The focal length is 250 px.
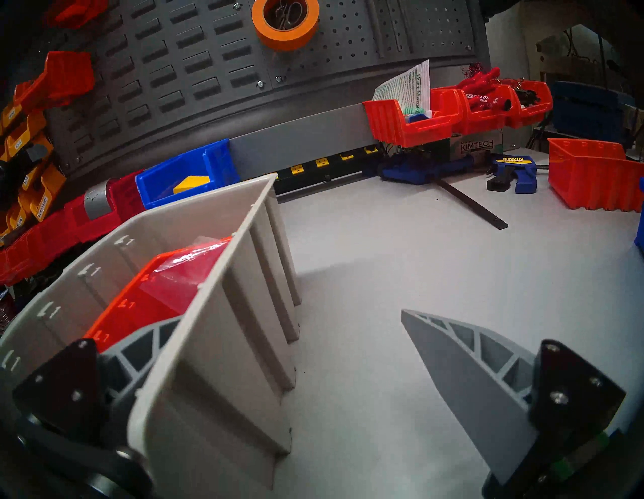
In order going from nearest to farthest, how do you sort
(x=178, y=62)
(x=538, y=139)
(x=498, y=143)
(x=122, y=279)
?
(x=122, y=279), (x=178, y=62), (x=498, y=143), (x=538, y=139)

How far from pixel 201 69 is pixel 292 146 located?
0.732ft

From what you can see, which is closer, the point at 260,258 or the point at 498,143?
the point at 260,258

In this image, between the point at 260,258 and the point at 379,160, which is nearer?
the point at 260,258

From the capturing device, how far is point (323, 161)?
56.7cm

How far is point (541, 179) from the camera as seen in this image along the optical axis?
13.60 inches

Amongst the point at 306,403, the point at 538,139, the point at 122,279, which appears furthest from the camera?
the point at 538,139

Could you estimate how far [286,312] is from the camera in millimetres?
185

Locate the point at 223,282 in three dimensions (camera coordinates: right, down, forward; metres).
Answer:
(-0.036, 0.013, 0.092)

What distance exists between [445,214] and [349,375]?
0.258 metres

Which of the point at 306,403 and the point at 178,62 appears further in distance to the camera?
the point at 178,62

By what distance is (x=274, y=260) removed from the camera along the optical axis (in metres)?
0.168

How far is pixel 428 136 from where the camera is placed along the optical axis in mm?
353

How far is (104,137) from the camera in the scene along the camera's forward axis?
41.9 centimetres

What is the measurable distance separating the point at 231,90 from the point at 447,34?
1.522 feet

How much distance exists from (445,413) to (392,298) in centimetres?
10.5

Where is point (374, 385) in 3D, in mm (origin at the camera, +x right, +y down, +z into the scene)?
(38, 92, 156)

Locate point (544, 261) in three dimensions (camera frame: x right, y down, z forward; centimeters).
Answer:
(21.8, 1.4, 20.3)

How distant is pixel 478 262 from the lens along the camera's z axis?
0.753 feet

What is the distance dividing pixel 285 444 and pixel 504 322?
174 mm

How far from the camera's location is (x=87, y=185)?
47.7 cm

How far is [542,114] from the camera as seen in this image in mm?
349

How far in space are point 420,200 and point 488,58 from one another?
0.423 m
